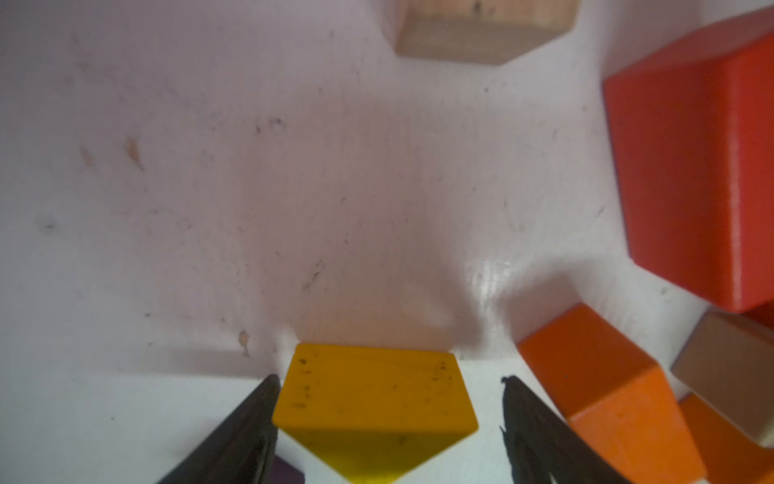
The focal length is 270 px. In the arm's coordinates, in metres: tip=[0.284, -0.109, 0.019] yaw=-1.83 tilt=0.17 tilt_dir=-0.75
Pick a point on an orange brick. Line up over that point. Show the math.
Orange brick: at (606, 384)
Spot straight below the gripper: (387, 391)
Offset right in the image ≈ 0.061 m
Offset up in the image ≈ 0.015 m
Image right, in the arm's axes = (cos(yaw), sin(yaw)) = (cos(-1.83), sin(-1.83)) = (-0.256, -0.967)
Image up, in the arm's axes = (-sin(yaw), cos(yaw)) = (0.967, -0.256)
Move = offset right × image right + offset up × image up = 0.061 × (-0.256, -0.967) + 0.015 × (0.967, -0.256) = (-0.001, -0.063) m
Goal = tip + move = (0.284, -0.109) + (-0.001, -0.063) = (0.283, -0.172) m
Length of the move = √((-0.001)² + (-0.063)²) = 0.063 m
Lined up to begin with (within 0.02 m)? 0.063 ≥ 0.02, so no
